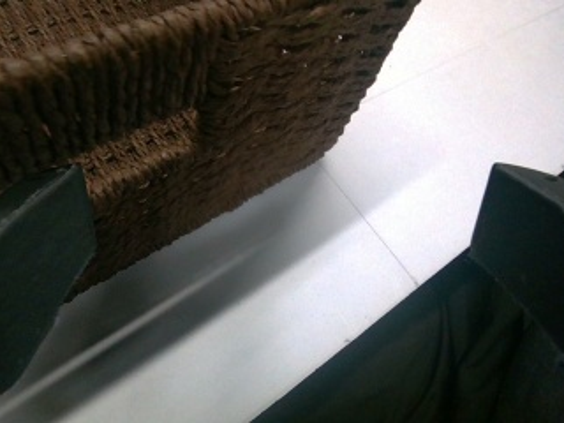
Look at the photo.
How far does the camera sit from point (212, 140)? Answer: 12.0 cm
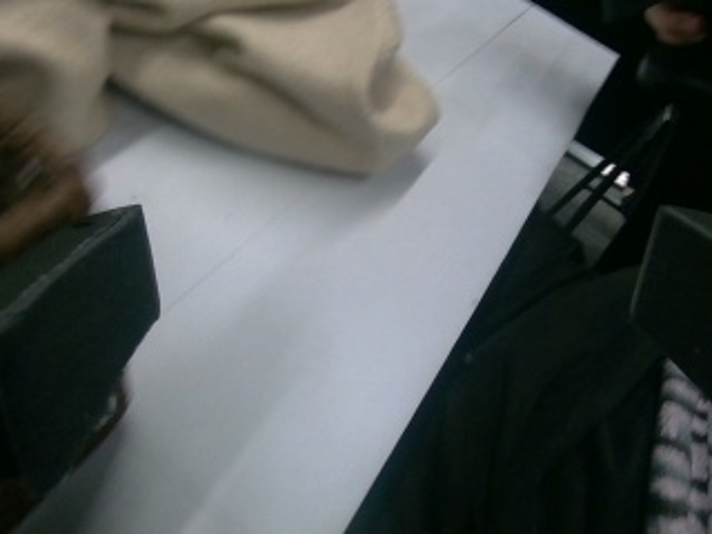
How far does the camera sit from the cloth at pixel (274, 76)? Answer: 22.1 cm
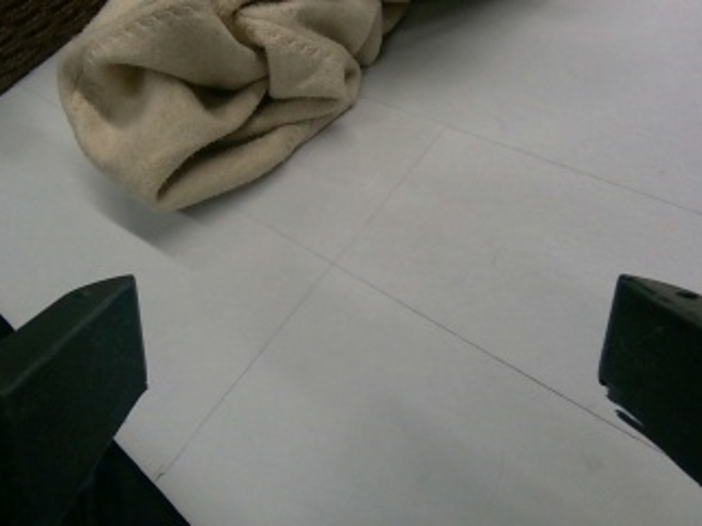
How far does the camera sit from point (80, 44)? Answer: 20.7 cm
